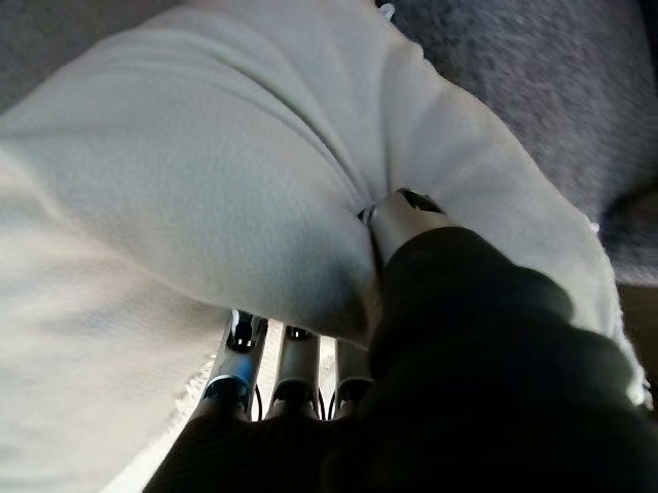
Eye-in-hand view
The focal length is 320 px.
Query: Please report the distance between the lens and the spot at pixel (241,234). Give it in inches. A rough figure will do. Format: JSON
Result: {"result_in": 3}
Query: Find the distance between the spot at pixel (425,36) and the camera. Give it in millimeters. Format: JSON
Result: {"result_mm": 232}
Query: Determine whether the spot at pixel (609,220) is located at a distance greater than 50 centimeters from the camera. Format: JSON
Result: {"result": false}
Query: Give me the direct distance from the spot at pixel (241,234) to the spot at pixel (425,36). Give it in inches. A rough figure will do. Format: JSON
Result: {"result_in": 9}
